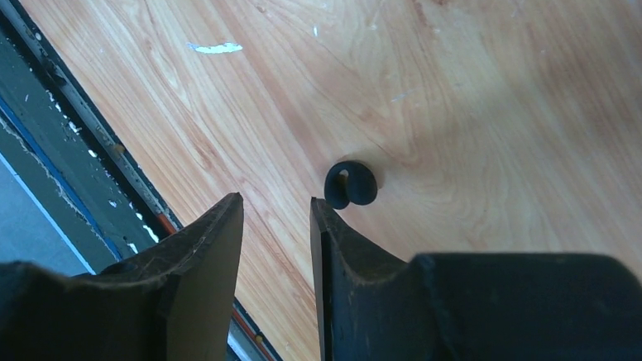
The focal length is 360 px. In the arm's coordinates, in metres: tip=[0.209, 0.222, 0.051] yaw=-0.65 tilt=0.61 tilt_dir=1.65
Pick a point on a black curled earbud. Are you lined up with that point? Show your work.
Black curled earbud: pixel (350, 181)
Where the gripper would land if lowered vertically: (311, 165)
Error right in the image: about 0.022 m
Error up in the image: about -0.001 m
Image right, in the arm's axes = (cos(yaw), sin(yaw)) = (cos(-0.65), sin(-0.65)) = (0.796, -0.605)
Image up, in the arm's axes = (-sin(yaw), cos(yaw)) = (0.605, 0.796)
Move = error right * image right + error up * image up = 0.022 * (0.796, -0.605) + (-0.001) * (0.605, 0.796) = (0.017, -0.014) m
New position = tip + move = (0.209, 0.222) + (0.017, -0.014) = (0.226, 0.208) m
Distance to move = sqrt(0.017^2 + (-0.014)^2) = 0.022 m
Lined up (within 0.02 m)? 0.022 >= 0.02, so no
